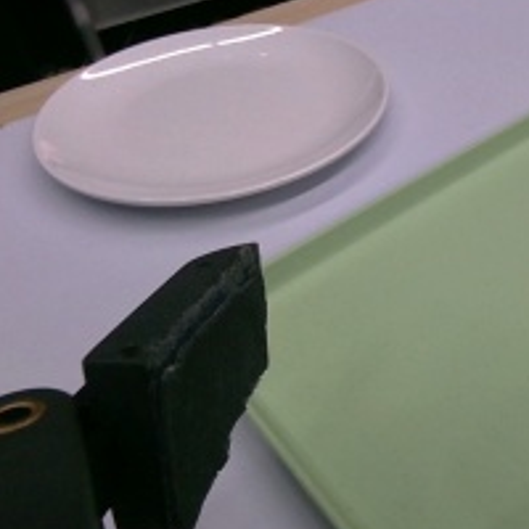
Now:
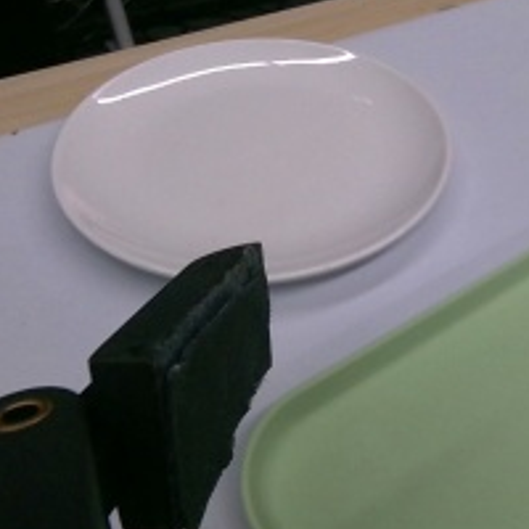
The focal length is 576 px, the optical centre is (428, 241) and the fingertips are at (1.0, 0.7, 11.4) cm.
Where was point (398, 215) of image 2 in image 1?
[344, 132]
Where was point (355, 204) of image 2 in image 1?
[309, 136]
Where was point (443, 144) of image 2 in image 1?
[379, 84]
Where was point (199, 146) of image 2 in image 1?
[168, 110]
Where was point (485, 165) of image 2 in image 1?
[424, 99]
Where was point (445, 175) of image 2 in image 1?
[383, 106]
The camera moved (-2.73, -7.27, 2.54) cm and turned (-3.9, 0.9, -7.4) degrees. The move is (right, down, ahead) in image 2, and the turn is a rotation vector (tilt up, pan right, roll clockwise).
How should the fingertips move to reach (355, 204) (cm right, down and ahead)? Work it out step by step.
In image 1: (309, 136)
Lens distortion: small
Without the rotation = (309, 136) rotated by (3.9, -0.9, 7.4) degrees = (315, 79)
Shift in y = 79 − 204 = -125 px
Pixels from centre = 79 − 241 = -162 px
Depth = (focal length × move down − pixels from centre × move ahead) / shift = (576 × (-7.27) − (-162) × 2.54) / (-125) = (-4187.52 − (-411.48)) / (-125) = -3776.04 / (-125) = 30.2 cm
Right of the camera = (x − centre x) × depth / focal length = (355 − 428) × 30.2 / 576 = -3.8 cm
Down from the camera = (y − centre y) × depth / focal length = (204 − 241) × 30.2 / 576 = -1.9 cm
Offset = (right, down, depth) − fingertips = (-3.8, -1.9, 30.2) − (1.0, 0.7, 11.4) = (-4.8, -2.6, 18.8) cm
Would closing now pinch that exact spot? no
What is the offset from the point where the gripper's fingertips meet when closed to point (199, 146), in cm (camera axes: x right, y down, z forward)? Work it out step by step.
In image 1: (168, 110)
Lens distortion: small
Without the rotation = (168, 110) rotated by (3.9, -0.9, 7.4) degrees = (174, 33)
Shift in y = 33 − 146 = -113 px
Pixels from centre = 33 − 241 = -208 px
Depth = (focal length × move down − pixels from centre × move ahead) / shift = (576 × (-7.27) − (-208) × 2.54) / (-113) = (-4187.52 − (-528.32)) / (-113) = -3659.2 / (-113) = 32.4 cm
Right of the camera = (x − centre x) × depth / focal length = (199 − 428) × 32.4 / 576 = -12.9 cm
Down from the camera = (y − centre y) × depth / focal length = (146 − 241) × 32.4 / 576 = -5.3 cm
Offset = (right, down, depth) − fingertips = (-12.9, -5.3, 32.4) − (1.0, 0.7, 11.4) = (-13.9, -6.0, 21.0) cm
Would closing now pinch that exact spot? no
